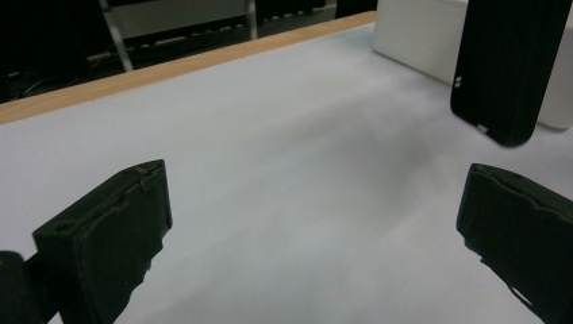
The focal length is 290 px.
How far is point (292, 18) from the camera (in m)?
2.430
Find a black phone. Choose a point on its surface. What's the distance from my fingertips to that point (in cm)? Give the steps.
Where the fingertips would meet: at (311, 181), depth: about 11.4 cm
Black phone: at (514, 29), depth: about 15.7 cm
Ahead = object depth - fingertip depth = 15.7 - 11.4 = 4.3 cm
Right of the fingertips: about 11.3 cm
Down from the fingertips: about -8.0 cm
Straight-line distance = sqrt(ahead^2 + right^2 + down^2) = sqrt(4.3^2 + 11.3^2 + (-8.0)^2) = 14.5 cm
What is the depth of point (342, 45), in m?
0.463
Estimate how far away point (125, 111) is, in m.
0.325
